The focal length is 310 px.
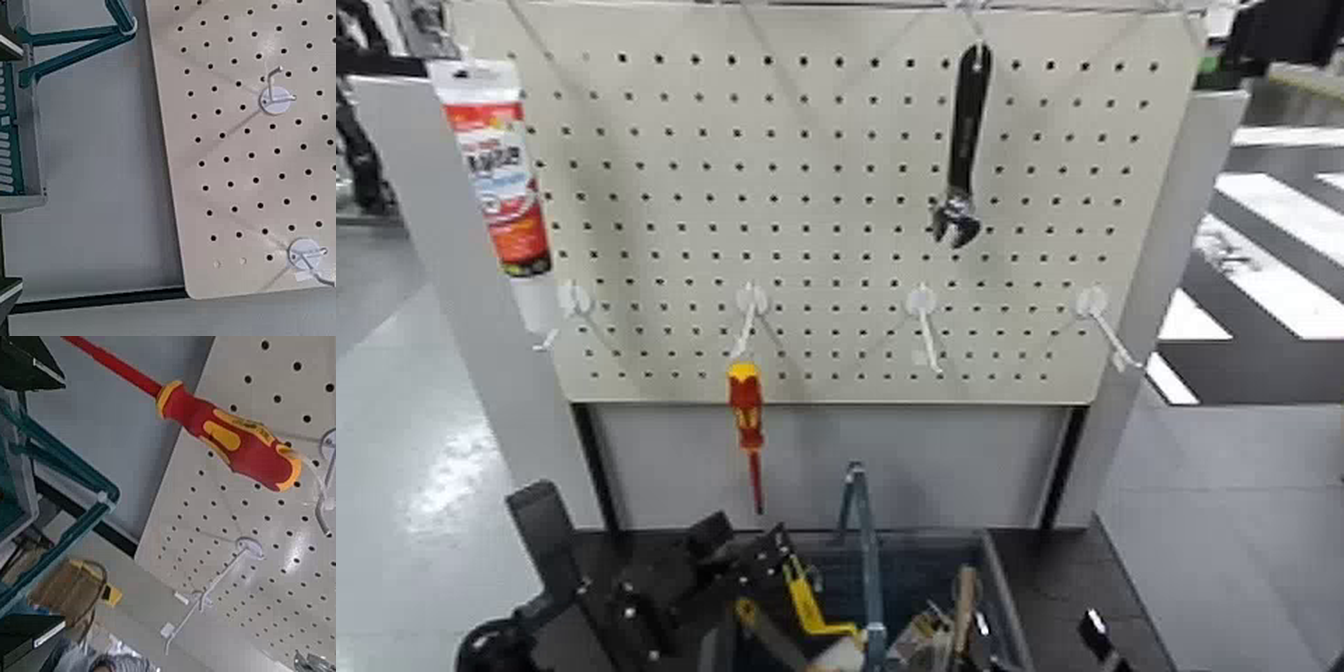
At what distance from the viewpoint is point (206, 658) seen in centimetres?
211.2

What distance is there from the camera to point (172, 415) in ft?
0.640

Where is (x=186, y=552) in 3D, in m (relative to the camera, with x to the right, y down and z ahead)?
(0.028, 0.070, 0.439)

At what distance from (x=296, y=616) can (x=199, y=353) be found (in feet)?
1.134

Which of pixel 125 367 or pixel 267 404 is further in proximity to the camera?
pixel 267 404

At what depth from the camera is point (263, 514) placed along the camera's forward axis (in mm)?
315

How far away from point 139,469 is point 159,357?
0.537 feet

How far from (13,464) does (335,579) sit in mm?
363

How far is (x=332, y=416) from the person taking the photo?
0.719ft

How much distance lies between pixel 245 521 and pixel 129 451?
0.188 m

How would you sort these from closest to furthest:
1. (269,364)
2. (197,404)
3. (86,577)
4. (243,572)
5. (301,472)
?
(197,404)
(269,364)
(301,472)
(243,572)
(86,577)

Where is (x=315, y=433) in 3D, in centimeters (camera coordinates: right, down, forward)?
(12.1, -5.8, 23.4)

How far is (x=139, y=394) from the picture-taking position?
0.354 meters

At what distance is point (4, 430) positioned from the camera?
0.301m

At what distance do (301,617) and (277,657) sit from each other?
0.143 meters

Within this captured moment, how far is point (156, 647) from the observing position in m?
2.319

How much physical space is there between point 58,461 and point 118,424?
0.447 ft

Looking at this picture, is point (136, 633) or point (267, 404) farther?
point (136, 633)

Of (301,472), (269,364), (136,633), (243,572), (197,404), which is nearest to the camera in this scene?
(197,404)

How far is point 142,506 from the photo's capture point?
488 mm

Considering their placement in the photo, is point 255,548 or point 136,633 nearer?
point 255,548

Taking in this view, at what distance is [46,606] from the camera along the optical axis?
1966mm

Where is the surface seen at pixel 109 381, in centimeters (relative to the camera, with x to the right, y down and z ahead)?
(-6.6, -14.3, 36.9)
